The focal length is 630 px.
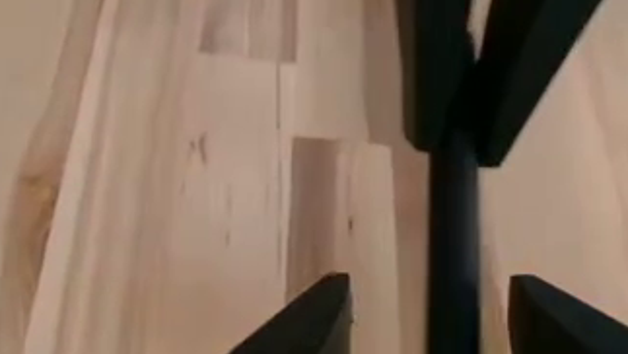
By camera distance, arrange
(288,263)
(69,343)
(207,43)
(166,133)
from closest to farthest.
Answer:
(69,343)
(288,263)
(166,133)
(207,43)

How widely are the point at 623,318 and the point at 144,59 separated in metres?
0.233

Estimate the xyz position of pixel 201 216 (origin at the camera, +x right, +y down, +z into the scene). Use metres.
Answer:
(-0.043, 0.016, 0.251)

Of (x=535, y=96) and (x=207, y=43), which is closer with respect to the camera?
(x=535, y=96)

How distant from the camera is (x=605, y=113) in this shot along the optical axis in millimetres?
305

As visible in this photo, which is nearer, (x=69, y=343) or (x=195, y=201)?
(x=69, y=343)

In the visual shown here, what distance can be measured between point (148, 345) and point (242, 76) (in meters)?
0.122

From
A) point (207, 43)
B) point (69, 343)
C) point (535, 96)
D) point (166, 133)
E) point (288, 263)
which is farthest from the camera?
point (207, 43)

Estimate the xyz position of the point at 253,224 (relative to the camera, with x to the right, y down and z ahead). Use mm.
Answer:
(-23, 19, 252)

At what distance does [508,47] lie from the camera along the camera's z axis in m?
0.133

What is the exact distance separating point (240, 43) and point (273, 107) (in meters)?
0.038

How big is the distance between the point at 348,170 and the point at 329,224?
27mm

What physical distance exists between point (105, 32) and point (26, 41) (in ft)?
0.104

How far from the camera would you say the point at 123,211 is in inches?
9.78

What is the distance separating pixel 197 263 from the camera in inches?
9.52

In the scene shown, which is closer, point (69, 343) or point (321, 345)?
point (321, 345)

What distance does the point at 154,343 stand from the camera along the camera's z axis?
0.740 ft

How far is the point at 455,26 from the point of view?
0.131 metres

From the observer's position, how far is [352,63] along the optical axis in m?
0.298

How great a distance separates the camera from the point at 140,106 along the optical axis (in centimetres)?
27.2

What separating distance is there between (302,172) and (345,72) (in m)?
0.057

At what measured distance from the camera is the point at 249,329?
0.232 metres

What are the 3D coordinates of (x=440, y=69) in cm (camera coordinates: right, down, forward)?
(2.8, -2.4, 13.7)
